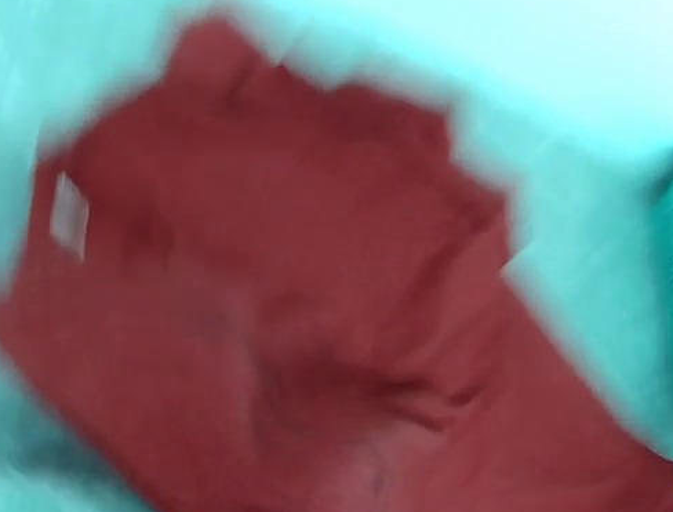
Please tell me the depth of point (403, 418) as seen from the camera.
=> Approximately 0.35 m.
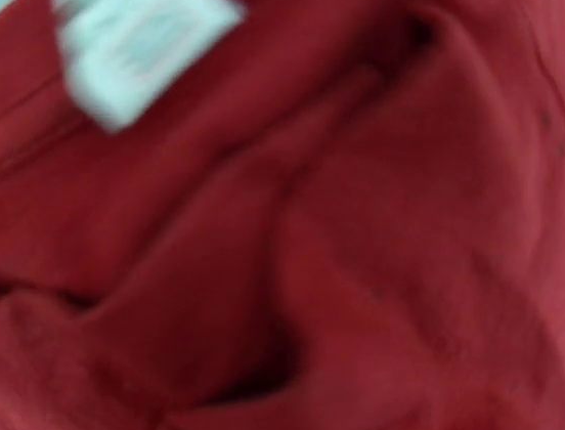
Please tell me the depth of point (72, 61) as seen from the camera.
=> Approximately 0.06 m.
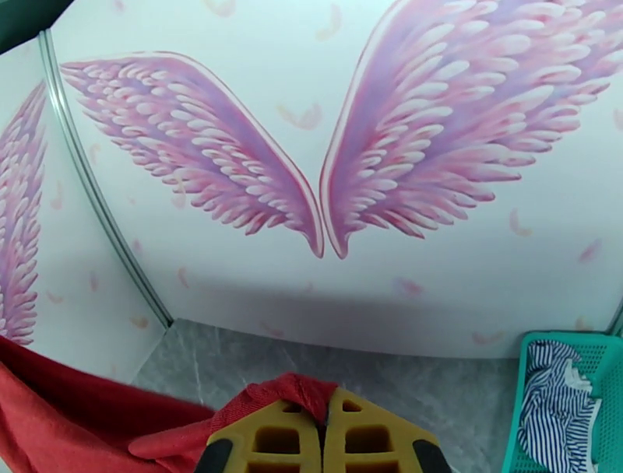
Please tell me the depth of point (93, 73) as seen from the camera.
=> Approximately 0.49 m.
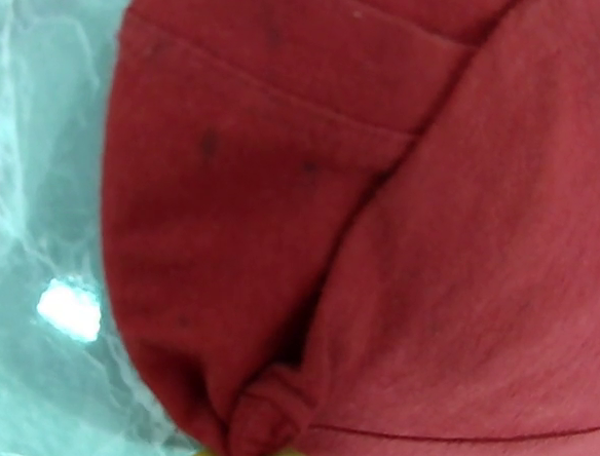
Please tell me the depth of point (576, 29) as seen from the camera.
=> Approximately 0.07 m.
